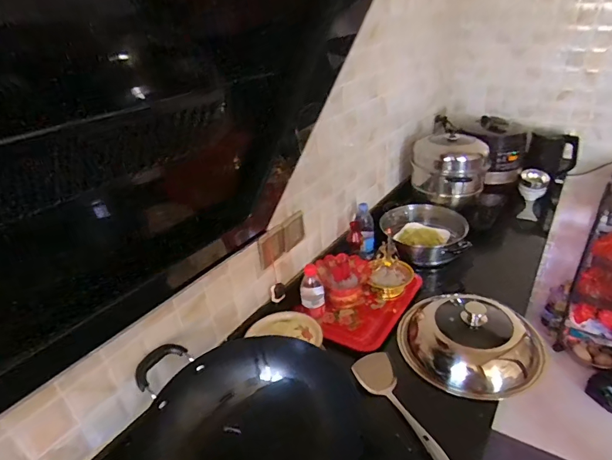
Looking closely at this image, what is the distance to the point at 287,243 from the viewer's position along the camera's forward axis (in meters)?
1.080

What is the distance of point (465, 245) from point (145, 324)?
3.453 feet

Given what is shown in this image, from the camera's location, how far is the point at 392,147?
5.055 feet

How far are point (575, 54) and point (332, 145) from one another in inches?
47.38

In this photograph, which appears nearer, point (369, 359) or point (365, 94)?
point (369, 359)

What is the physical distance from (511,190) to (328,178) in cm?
100.4

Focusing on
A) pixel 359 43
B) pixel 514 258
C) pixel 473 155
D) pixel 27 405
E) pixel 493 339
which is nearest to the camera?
pixel 27 405

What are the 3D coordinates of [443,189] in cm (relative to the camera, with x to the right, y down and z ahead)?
(52.7, -15.2, 152.9)

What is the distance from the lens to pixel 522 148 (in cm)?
177.2

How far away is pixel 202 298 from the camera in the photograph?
871mm

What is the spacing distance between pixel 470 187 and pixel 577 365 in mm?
1167

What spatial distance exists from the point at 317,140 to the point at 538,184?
3.952 ft

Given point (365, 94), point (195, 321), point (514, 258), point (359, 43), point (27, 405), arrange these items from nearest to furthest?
point (27, 405), point (195, 321), point (359, 43), point (365, 94), point (514, 258)

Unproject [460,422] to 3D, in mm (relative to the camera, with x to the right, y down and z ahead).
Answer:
(357, 444, 885)

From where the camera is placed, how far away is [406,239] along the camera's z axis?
1.456 m

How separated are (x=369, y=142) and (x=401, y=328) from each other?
0.638 m

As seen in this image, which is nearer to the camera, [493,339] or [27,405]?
[27,405]

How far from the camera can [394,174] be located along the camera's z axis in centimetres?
160.0

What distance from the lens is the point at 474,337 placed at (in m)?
1.020

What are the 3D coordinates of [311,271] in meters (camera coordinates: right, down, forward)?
(0.017, 0.113, 1.090)

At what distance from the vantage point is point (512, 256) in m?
1.667

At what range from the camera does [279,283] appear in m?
1.072

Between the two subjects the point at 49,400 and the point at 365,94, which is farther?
the point at 365,94
